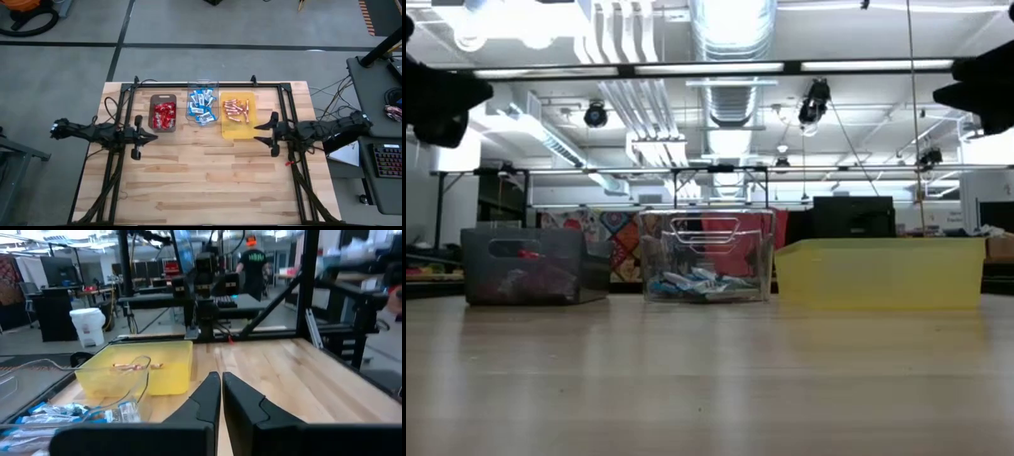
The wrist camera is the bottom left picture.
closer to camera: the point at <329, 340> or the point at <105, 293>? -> The point at <329, 340>.
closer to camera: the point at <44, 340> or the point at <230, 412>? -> The point at <230, 412>.
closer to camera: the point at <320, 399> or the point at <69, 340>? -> The point at <320, 399>.
